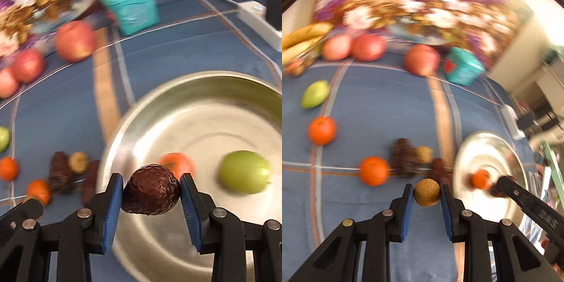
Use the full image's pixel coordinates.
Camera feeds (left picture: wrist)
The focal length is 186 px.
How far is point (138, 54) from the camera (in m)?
0.269
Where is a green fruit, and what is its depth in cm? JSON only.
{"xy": [244, 172], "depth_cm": 14.0}
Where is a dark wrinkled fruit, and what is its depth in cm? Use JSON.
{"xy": [150, 190], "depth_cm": 10.9}
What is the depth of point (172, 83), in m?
0.198
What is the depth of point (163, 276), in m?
0.130
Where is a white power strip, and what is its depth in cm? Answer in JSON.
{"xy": [268, 25], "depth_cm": 21.1}
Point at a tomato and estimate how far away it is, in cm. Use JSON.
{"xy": [177, 161], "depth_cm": 16.5}
